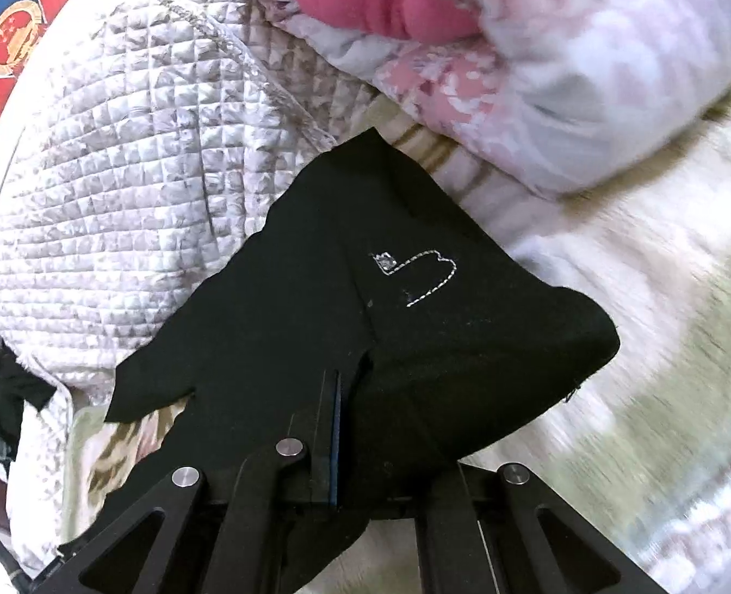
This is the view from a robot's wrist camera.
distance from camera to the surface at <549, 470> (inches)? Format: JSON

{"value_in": 4.1}

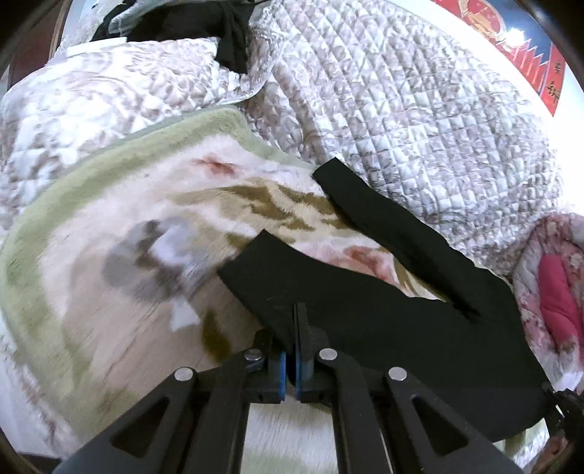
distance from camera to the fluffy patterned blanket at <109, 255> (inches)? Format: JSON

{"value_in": 5.5}

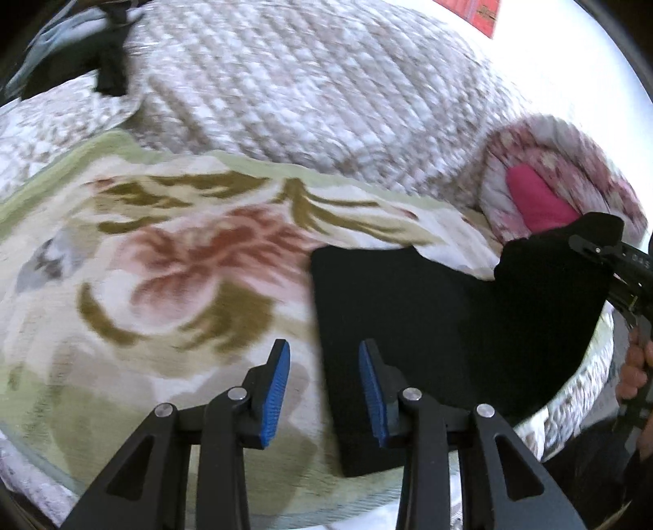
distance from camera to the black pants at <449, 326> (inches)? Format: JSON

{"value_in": 8.3}

